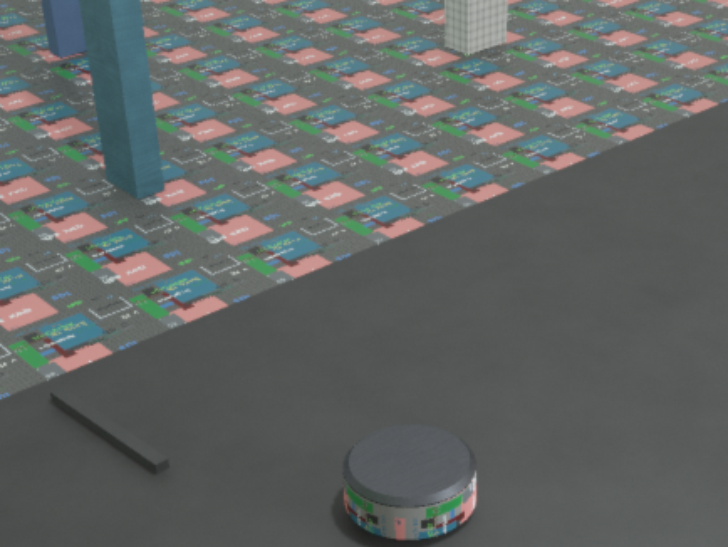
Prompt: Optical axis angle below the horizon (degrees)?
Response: 29 degrees

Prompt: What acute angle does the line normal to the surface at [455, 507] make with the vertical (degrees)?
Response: 90 degrees

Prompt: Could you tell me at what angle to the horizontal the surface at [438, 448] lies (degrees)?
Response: 0 degrees

